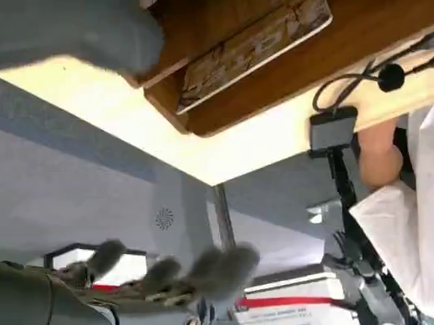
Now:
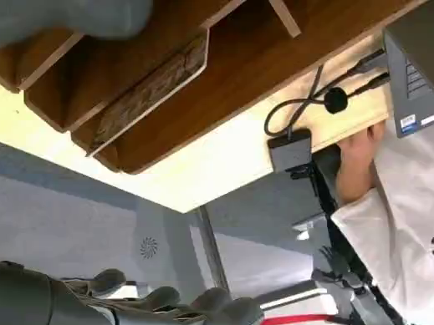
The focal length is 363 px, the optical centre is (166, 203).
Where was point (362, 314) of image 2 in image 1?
[370, 303]
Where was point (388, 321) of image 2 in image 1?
[396, 311]
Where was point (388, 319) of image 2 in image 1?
[396, 310]
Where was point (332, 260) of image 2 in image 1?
[344, 246]
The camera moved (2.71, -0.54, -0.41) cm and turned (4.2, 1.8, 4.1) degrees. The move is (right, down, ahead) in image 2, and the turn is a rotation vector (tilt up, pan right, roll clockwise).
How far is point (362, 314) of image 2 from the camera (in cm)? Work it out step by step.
In image 1: (370, 303)
Lens distortion: small
Corrected for the turn = (370, 303) rotated by (-4.2, -1.8, -4.1) degrees = (367, 316)
Shift in x = 367 - 362 = 5 px, too small to triangulate
Depth ~ 161.3 cm
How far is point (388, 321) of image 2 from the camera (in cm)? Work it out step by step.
In image 1: (396, 311)
Lens distortion: small
Corrected for the turn = (396, 311) rotated by (-4.2, -1.8, -4.1) degrees = (393, 322)
Shift in x = 393 - 388 = 5 px, too small to triangulate
Depth ~ 155.1 cm
